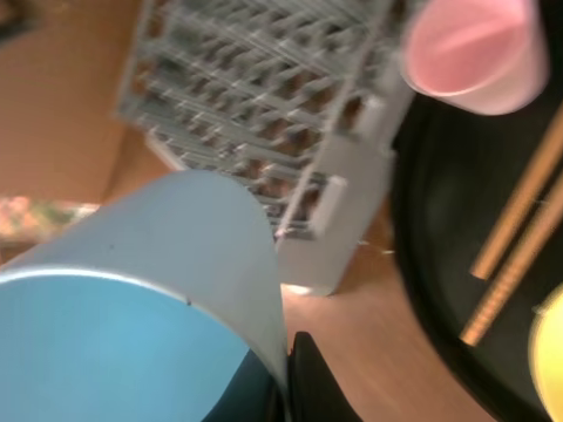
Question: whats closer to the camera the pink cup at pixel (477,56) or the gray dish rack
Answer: the pink cup

